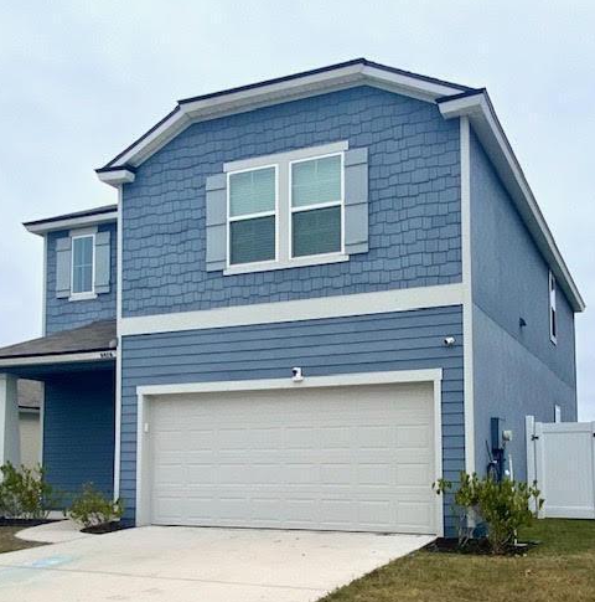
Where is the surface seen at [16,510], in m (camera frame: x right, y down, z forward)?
(-4.61, 3.44, 14.00)

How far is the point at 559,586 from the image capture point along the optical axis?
760 cm

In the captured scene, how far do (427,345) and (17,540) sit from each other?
19.8 ft

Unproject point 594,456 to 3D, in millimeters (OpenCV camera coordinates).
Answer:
(4776, 2491, 13652)

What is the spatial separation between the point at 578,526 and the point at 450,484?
3259 millimetres

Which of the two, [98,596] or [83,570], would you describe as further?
[83,570]

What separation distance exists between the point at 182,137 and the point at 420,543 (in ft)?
23.2

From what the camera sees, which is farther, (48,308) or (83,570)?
(48,308)

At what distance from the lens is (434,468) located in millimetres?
10818

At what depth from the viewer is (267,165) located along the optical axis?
40.9 feet

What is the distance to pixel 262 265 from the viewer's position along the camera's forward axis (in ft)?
40.3

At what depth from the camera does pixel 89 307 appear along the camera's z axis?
17.0 metres

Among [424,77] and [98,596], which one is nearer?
[98,596]

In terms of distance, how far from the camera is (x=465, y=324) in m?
10.8

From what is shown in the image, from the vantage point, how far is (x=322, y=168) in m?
12.0

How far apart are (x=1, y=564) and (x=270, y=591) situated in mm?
3555

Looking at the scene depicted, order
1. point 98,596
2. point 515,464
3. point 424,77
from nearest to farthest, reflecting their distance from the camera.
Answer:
point 98,596 → point 424,77 → point 515,464

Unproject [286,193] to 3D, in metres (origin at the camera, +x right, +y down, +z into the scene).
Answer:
(-0.15, -1.54, 12.24)

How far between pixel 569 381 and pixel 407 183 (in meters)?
13.8

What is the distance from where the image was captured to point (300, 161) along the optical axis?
481 inches

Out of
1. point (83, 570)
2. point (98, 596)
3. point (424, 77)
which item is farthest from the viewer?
point (424, 77)

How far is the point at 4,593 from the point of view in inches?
304

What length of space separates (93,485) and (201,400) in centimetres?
480
